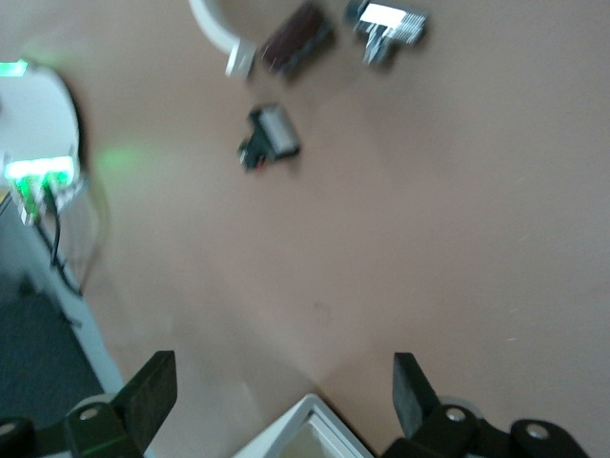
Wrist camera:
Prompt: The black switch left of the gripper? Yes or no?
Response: yes

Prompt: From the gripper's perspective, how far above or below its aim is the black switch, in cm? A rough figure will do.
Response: Nudge it 13 cm up.

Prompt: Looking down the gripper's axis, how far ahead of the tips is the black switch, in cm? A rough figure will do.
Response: I'd say 17 cm.

